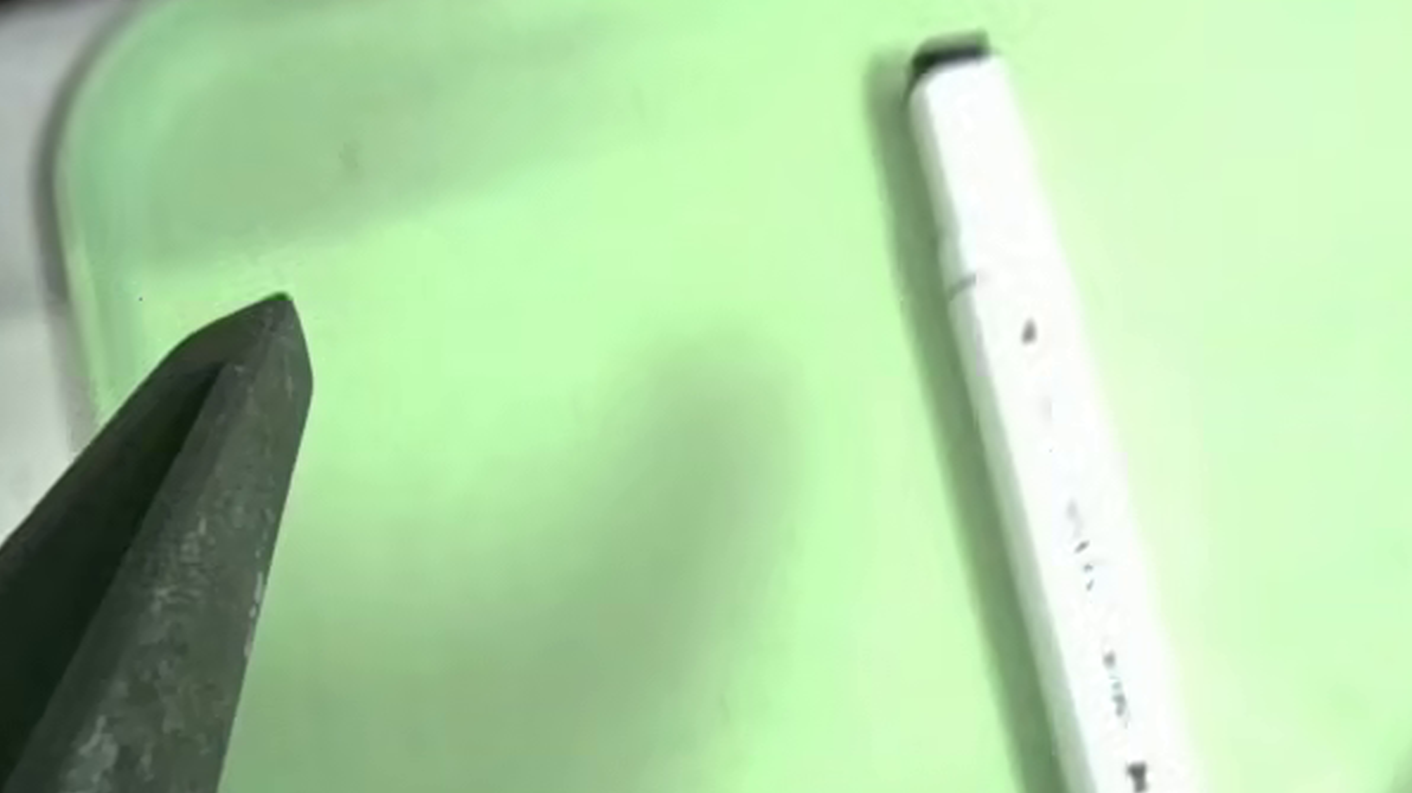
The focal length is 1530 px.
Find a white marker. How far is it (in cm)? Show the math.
Pixel: (1081, 569)
Edge pixels: (1025, 603), (1146, 573)
Span in the image = √((1146 − 1025)² + (603 − 573)²) = 125 px
Actual span ≈ 1.7 cm
Depth = focal length × actual span ÷ span in the image = 1530 × 1.7 ÷ 125 = 20.8 cm
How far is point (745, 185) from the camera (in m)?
0.23
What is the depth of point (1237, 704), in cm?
21.9
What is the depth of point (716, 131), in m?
0.23
